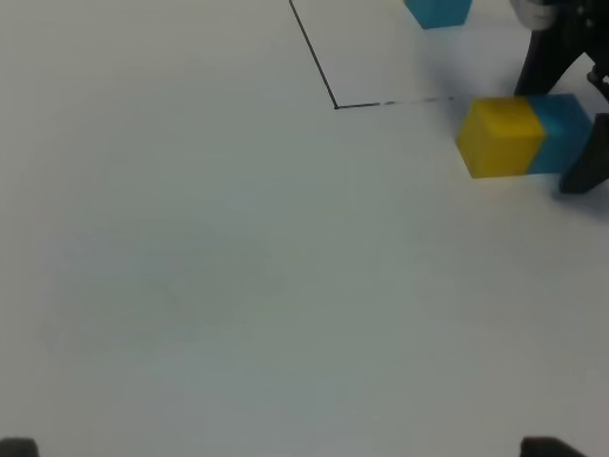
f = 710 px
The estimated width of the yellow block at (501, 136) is 6.0 cm.
